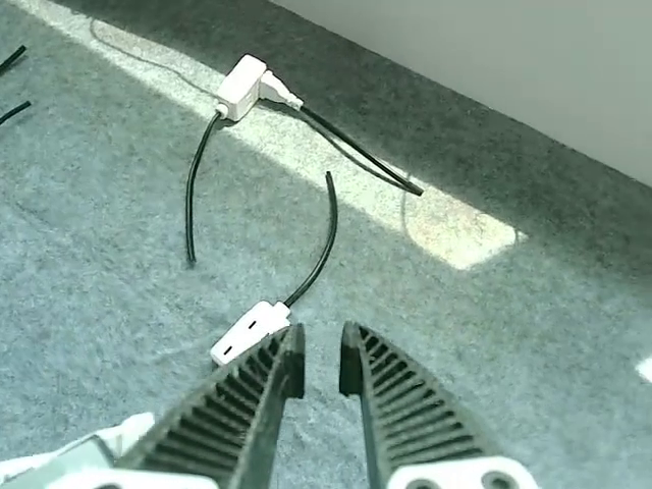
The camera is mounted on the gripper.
Q1. Give the depth of the point at 107,20 relative to the camera. Give it in cm.
A1. 42.2 centimeters

Q2. Distance of the point at 565,56 from the lens? Give it in cm.
A2. 34.9 centimeters

Q3. Order the point at 616,437 and the point at 364,366 by distance to the camera: which is closest?
A3. the point at 364,366

Q4. Between the point at 35,74 and the point at 565,56, how far is it? Give it in cm.
A4. 43.1 centimeters

Q5. At what distance from the camera does the point at 35,74 appear? Give it in cm.
A5. 39.0 centimeters

Q6. What's the camera's distance to the point at 538,106? Give it in cm.
A6. 39.5 centimeters

